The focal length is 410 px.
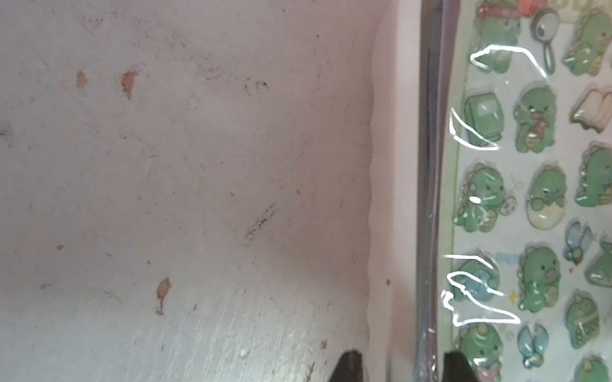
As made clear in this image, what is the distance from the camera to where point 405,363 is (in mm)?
91

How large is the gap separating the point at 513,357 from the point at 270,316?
8.2 centimetres

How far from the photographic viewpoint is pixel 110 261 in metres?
0.147

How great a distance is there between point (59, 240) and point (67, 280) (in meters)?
0.012

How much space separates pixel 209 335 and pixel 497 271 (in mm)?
96

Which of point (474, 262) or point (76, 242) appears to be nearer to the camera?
point (474, 262)

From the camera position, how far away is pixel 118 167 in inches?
5.71

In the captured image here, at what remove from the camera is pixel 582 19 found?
109mm

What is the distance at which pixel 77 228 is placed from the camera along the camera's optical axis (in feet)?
0.478

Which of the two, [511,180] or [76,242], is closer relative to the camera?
[511,180]

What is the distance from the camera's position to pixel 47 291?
146mm

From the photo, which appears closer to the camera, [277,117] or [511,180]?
[511,180]

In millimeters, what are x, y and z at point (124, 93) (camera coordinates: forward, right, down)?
(143, -54, -30)

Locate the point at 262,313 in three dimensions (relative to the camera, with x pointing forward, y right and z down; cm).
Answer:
(15.4, -1.3, 3.9)

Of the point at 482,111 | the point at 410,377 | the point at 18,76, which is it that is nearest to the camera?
the point at 410,377

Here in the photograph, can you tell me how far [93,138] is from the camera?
5.65 inches

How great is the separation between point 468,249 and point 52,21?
14.0 centimetres

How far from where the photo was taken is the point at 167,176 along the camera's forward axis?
14.7 cm

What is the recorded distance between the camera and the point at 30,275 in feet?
0.477

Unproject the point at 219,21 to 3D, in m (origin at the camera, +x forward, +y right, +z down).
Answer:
(0.144, -0.027, -0.054)

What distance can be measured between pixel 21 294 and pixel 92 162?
0.131 ft

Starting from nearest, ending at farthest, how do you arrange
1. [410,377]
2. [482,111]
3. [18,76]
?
1. [410,377]
2. [482,111]
3. [18,76]
